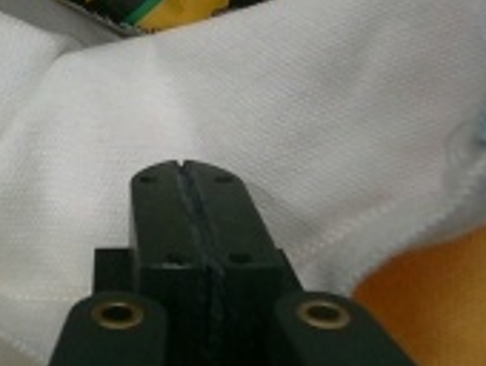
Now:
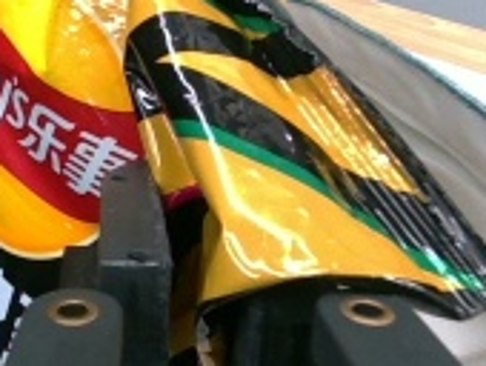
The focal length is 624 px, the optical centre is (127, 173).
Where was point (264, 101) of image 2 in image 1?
out of view
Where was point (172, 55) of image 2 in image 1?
out of view
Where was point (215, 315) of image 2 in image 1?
moved
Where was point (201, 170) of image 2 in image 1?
moved
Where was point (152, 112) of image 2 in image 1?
out of view
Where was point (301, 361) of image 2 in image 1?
on the gripper
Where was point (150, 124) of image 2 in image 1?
out of view
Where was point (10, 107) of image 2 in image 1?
out of view
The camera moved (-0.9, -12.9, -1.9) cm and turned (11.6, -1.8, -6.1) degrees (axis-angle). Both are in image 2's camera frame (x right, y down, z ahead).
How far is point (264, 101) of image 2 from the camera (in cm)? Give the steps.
Same point in image 1: out of view, so can't triangulate
Estimated depth: about 10.6 cm
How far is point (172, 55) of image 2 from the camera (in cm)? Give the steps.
Same point in image 1: out of view, so can't triangulate
Estimated depth: about 11.0 cm
